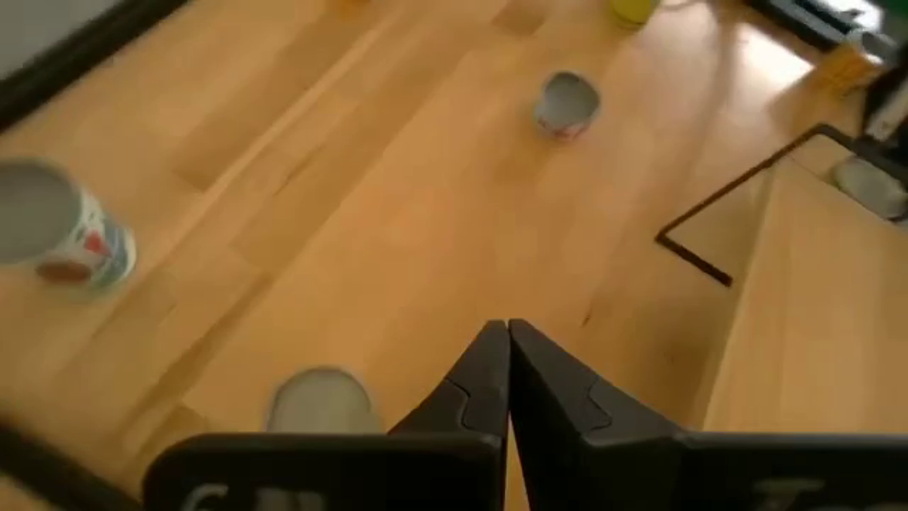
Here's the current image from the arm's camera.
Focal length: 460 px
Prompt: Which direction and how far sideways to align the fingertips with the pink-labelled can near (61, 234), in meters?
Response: 0.246 m left.

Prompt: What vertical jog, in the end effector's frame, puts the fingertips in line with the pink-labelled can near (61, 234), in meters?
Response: 0.022 m down.

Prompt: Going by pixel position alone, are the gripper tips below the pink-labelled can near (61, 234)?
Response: Yes.

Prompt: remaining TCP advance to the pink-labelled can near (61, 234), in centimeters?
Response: 16.1 cm.

